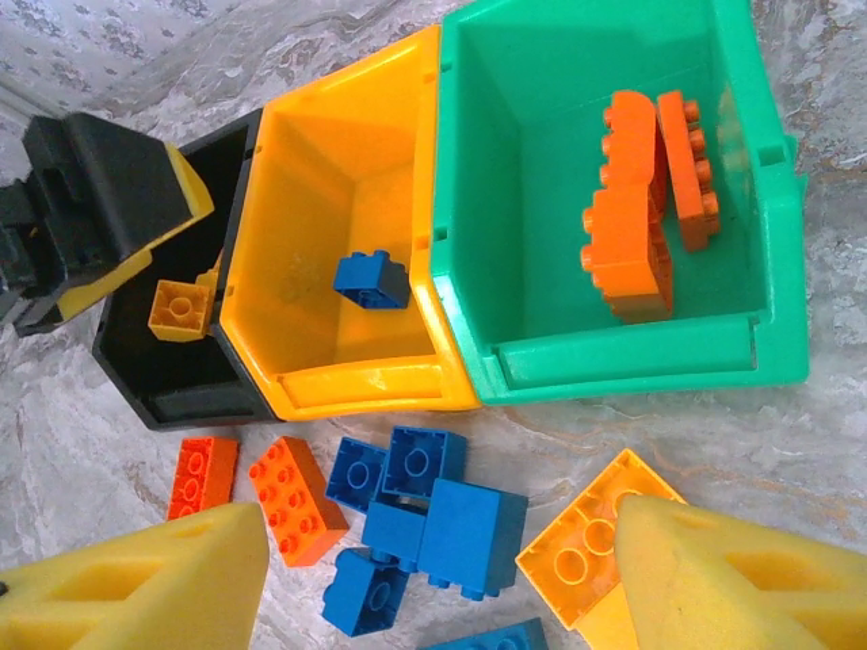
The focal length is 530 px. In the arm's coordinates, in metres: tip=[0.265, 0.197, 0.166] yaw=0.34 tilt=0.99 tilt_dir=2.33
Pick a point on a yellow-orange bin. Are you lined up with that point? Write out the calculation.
Yellow-orange bin: pixel (342, 176)
Going straight down, the gripper lands at: (639, 545)
Error right in the image ≈ -0.144 m
Error up in the image ≈ 0.230 m
Image right, in the arm's axes = (cos(yaw), sin(yaw)) = (cos(0.34), sin(0.34)) = (0.943, 0.333)
Image up, in the arm's axes = (-sin(yaw), cos(yaw)) = (-0.333, 0.943)
Move = error right × image right + error up × image up = -0.144 × (0.943, 0.333) + 0.230 × (-0.333, 0.943) = (-0.212, 0.169) m
New position = tip + move = (0.265, 0.197) + (-0.212, 0.169) = (0.053, 0.366) m
Length of the move = √((-0.212)² + 0.169²) = 0.271 m
Lined up (within 0.02 m)? 0.271 ≥ 0.02, so no
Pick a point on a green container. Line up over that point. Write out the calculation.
Green container: pixel (534, 68)
Going straight down, the gripper lands at: (639, 545)
Error right in the image ≈ -0.002 m
Error up in the image ≈ 0.222 m
Image right, in the arm's axes = (cos(yaw), sin(yaw)) = (cos(0.34), sin(0.34)) = (0.943, 0.333)
Image up, in the arm's axes = (-sin(yaw), cos(yaw)) = (-0.333, 0.943)
Move = error right × image right + error up × image up = -0.002 × (0.943, 0.333) + 0.222 × (-0.333, 0.943) = (-0.076, 0.209) m
New position = tip + move = (0.265, 0.197) + (-0.076, 0.209) = (0.189, 0.406) m
Length of the move = √((-0.076)² + 0.209²) = 0.222 m
Already lined up (within 0.02 m)? 0.222 ≥ 0.02, so no
